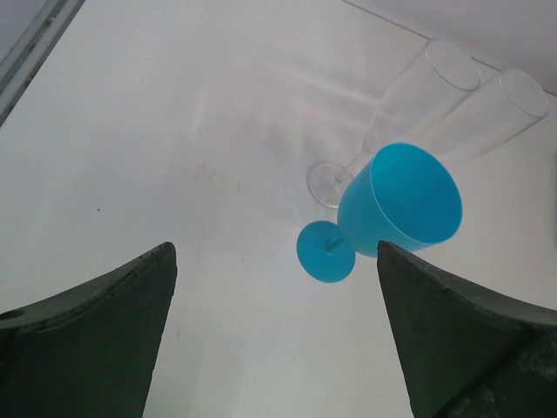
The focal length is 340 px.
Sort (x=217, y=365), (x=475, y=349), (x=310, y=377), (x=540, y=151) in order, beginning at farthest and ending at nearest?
(x=540, y=151), (x=310, y=377), (x=217, y=365), (x=475, y=349)

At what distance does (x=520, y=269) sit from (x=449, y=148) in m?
0.282

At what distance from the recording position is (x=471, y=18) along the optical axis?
0.646m

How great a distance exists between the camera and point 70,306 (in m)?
0.081

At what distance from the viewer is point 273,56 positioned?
1.654 feet

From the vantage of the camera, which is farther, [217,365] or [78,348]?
[217,365]

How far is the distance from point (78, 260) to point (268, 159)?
0.768 ft

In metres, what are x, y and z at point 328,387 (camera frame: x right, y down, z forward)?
(0.048, 0.178, 0.338)

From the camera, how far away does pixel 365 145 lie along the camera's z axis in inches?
14.35

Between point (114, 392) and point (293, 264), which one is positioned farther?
point (293, 264)

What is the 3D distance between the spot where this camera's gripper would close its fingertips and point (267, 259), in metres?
0.227

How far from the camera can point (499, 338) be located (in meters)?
0.067

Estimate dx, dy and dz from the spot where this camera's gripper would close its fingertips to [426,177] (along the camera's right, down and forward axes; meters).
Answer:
(0.125, -0.046, 0.136)

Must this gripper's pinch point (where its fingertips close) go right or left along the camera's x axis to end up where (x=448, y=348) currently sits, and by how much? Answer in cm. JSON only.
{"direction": "right", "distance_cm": 4.6}

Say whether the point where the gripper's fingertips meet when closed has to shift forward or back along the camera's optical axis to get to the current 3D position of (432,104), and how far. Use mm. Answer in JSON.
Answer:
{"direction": "forward", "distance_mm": 118}

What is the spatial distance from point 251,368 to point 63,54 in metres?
0.412

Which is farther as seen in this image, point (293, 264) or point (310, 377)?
point (293, 264)

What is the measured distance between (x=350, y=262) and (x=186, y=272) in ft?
0.616

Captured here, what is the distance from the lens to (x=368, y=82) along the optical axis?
1.805ft

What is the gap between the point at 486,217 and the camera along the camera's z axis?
51.0cm

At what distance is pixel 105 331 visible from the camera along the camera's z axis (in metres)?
0.089

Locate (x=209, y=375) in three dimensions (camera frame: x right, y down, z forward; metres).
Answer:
(-0.066, 0.153, 0.309)

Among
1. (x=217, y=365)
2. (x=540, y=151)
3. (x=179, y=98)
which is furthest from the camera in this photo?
(x=540, y=151)

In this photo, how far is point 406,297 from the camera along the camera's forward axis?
0.117m

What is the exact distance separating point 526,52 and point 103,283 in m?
0.884

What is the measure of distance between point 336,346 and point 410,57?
526 millimetres

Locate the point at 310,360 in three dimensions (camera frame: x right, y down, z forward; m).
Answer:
(0.030, 0.153, 0.344)
